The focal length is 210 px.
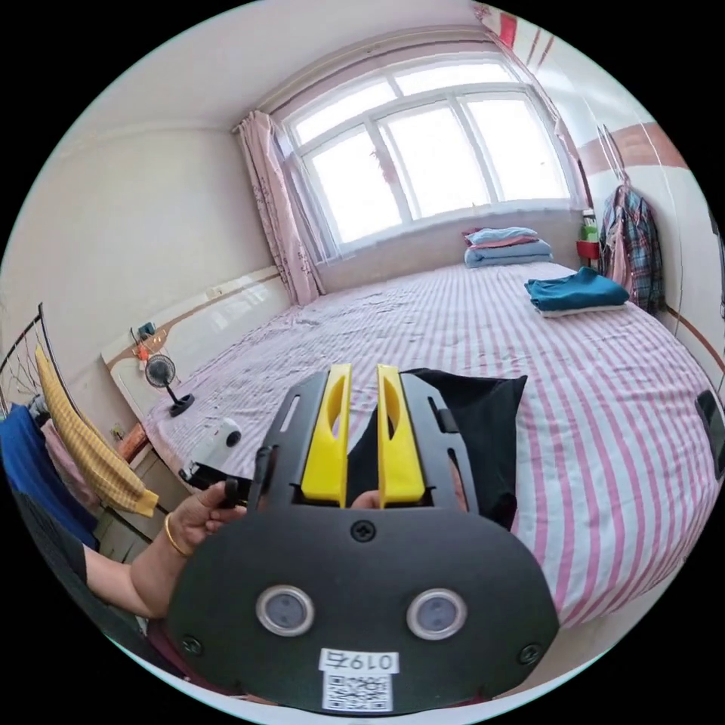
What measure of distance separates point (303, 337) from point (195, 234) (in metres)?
2.101

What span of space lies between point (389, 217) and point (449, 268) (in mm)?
1273

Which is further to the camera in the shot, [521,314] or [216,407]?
[216,407]

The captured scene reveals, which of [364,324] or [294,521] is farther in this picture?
[364,324]

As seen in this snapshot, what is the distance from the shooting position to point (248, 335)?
7.589 ft

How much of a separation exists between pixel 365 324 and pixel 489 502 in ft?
3.900

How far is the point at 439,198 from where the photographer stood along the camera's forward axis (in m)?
2.127

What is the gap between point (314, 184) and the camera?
2512mm

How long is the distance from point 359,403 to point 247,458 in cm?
40.5

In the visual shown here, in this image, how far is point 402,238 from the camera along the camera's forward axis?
2286 millimetres

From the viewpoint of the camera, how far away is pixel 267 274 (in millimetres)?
2722

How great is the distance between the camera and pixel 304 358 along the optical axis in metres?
1.189

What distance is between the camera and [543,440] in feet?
1.020

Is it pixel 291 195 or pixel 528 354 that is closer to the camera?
pixel 528 354

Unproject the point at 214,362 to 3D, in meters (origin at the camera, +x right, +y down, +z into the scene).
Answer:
(-1.496, -0.063, 1.847)

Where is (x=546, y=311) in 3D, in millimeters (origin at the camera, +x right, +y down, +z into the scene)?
(741, -231, 641)

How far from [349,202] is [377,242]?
0.946 m

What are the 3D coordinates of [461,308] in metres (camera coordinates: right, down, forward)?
(0.524, -0.317, 1.014)

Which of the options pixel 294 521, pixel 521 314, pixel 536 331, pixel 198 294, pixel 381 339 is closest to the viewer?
pixel 294 521

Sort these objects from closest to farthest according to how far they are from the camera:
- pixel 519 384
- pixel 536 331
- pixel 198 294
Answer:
pixel 519 384 → pixel 536 331 → pixel 198 294

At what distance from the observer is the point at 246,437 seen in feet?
2.253

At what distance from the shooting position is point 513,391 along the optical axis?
39.2cm

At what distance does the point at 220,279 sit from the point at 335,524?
2.939 m
